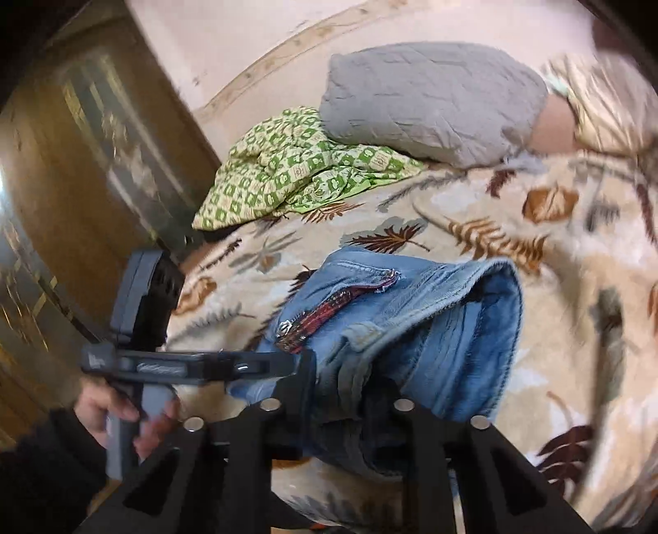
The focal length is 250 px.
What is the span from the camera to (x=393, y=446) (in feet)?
0.21

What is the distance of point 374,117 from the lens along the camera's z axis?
475 mm

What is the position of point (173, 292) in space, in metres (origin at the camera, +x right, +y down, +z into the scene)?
(-0.149, 0.002, 0.205)

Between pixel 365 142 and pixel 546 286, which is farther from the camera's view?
pixel 365 142

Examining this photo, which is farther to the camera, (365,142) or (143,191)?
(143,191)

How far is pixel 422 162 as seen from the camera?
0.50 m

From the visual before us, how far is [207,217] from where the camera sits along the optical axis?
2.210 ft

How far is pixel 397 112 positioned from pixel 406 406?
0.57 m

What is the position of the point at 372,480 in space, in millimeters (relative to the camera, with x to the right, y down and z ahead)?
(32, 150, 156)

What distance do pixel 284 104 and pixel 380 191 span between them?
73.3cm

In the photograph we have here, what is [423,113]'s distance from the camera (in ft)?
1.32

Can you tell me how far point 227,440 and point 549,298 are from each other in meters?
0.28

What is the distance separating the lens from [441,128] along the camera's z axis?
1.281 ft

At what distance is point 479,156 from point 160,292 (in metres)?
0.53

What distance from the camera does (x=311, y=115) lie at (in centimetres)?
59.9

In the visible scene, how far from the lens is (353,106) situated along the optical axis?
0.51 m

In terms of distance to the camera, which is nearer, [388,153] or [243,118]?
[388,153]
